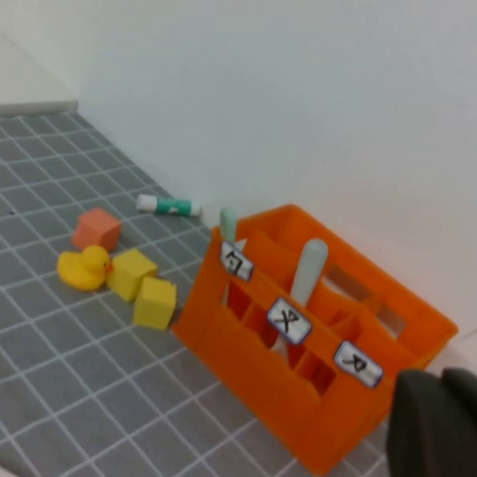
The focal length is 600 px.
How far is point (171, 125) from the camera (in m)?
0.796
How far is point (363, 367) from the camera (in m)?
0.457
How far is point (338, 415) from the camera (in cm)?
48.8
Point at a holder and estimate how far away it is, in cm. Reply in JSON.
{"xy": [277, 383], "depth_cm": 52.2}
